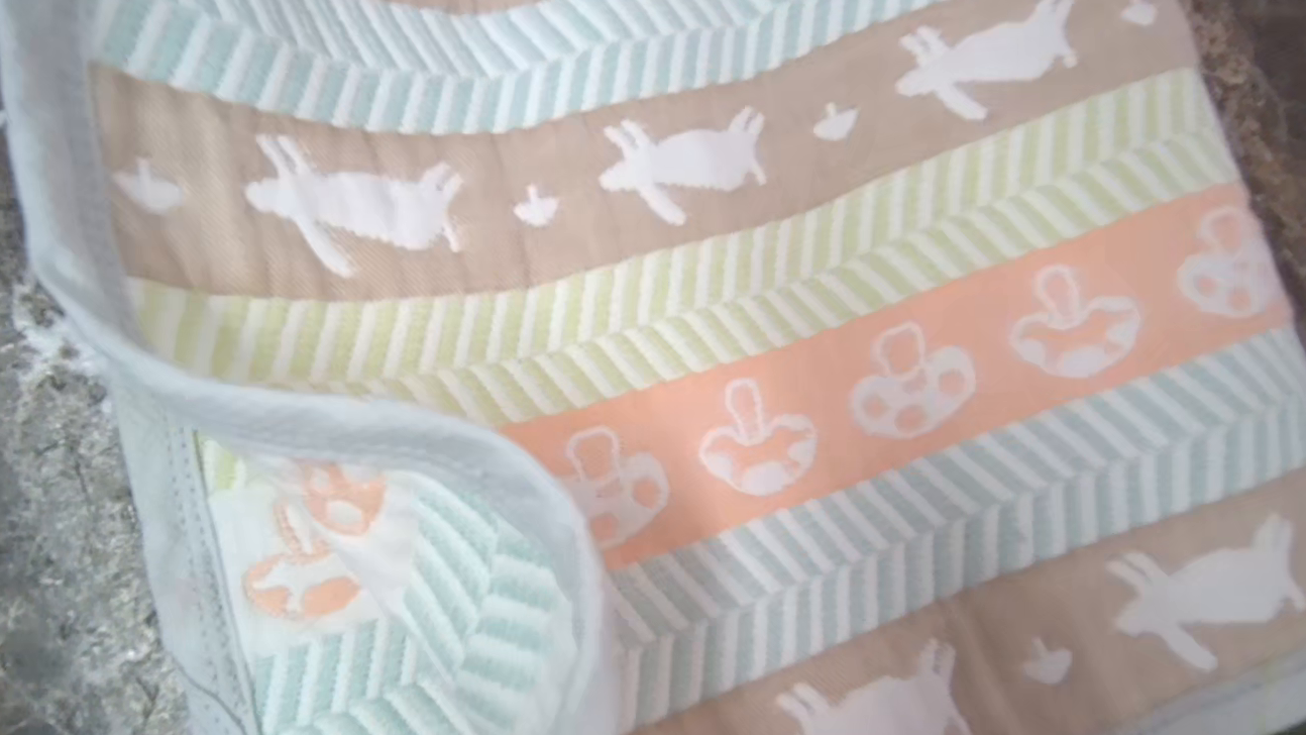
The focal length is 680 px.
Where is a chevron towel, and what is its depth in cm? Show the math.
Pixel: (651, 252)
Edge pixels: (138, 508), (1233, 164)
Span in the image = sqrt((1233 - 138)**2 + (508 - 164)**2) = 1148 px
Real span ~ 27.5 cm
Distance = focal length * real span / span in the image = 680 * 27.5 / 1148 = 16.3 cm
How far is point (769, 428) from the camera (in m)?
0.157
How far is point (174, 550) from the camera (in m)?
0.144
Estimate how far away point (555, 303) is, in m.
0.156
